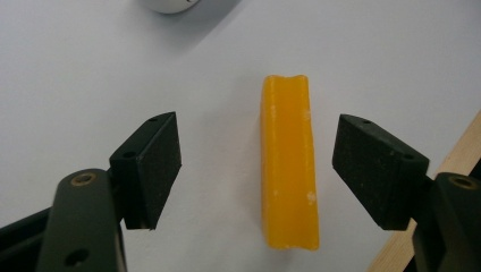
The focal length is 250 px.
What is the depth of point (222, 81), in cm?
23.6
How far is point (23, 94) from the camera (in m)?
0.234
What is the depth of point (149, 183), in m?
0.078
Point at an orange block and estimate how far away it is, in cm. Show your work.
Location: (289, 164)
Endpoints: (280, 77), (292, 247)
Apparent span = √((292 − 280)² + (247 − 77)²) = 170 px
Actual span ≈ 10.5 cm
Distance from the camera = focal length × actual span ÷ apparent span = 250 × 10.5 ÷ 170 = 15.4 cm
